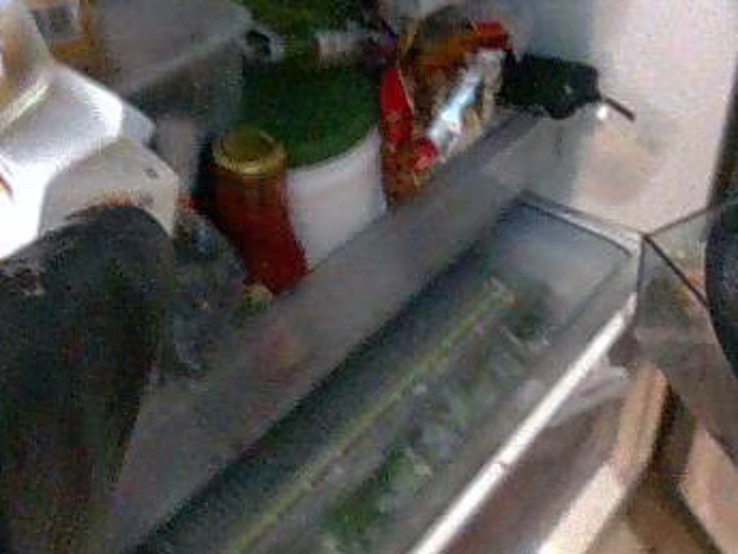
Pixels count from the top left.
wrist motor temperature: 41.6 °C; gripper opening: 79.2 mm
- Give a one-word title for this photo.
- Fridge
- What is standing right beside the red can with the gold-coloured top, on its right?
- A white tub with a green lid is right beside it.
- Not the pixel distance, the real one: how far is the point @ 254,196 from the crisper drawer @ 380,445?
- 0.192 meters
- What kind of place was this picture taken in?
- It looks like the inside of an open refrigerator.
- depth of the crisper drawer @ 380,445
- 0.570 meters
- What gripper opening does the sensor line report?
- The gripper opening is reported as 79.2 mm.
